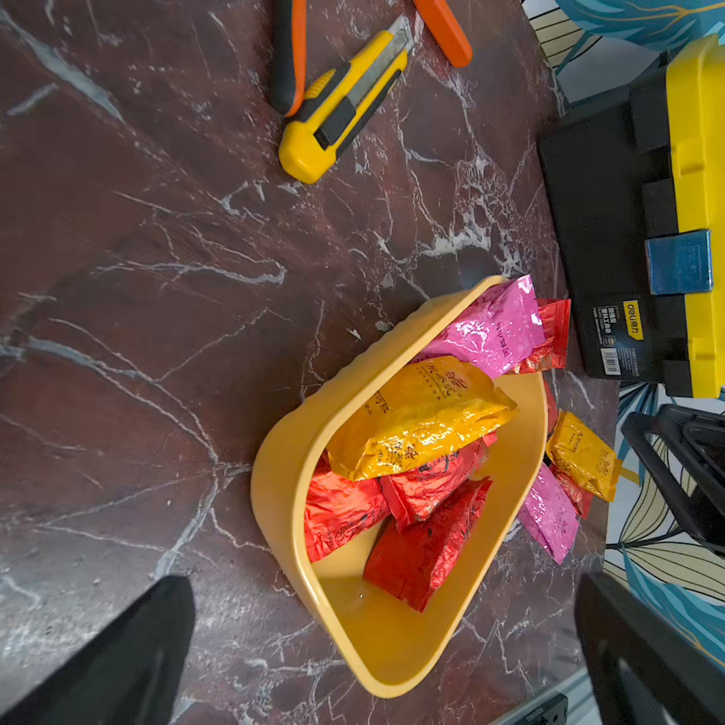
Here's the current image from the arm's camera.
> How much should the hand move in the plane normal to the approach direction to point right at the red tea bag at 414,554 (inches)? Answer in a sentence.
To line the gripper up with the red tea bag at 414,554 in its own frame, it should move 0.8 inches right and 5.5 inches down.
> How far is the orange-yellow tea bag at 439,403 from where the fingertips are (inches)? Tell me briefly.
Looks like 5.5 inches.
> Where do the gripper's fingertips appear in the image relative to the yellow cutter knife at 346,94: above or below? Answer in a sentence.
In the image, the gripper's fingertips are below the yellow cutter knife at 346,94.
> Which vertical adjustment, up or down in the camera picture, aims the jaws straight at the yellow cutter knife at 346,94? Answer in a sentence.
Move the hand up.
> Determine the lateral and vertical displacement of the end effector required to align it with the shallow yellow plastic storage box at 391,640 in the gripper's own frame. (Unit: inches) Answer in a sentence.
Move 0.2 inches right and 6.4 inches down.
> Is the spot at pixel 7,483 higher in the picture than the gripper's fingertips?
Yes.
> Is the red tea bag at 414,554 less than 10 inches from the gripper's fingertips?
Yes.
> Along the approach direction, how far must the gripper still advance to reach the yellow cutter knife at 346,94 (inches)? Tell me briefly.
Approx. 9.0 inches.
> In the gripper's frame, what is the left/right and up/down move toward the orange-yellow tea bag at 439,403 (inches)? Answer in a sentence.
It's 1.2 inches right and 1.4 inches down in the gripper's frame.
